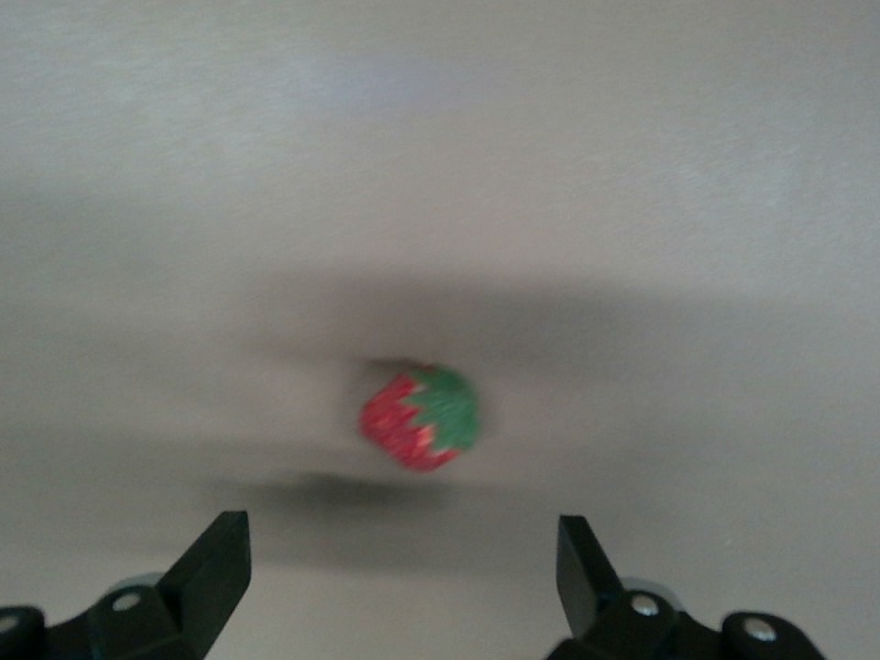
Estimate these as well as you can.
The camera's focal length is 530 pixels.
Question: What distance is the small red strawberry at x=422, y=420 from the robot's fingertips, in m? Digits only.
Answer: 0.033

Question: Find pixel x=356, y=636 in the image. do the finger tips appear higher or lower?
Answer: higher

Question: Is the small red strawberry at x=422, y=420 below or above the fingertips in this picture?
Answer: above

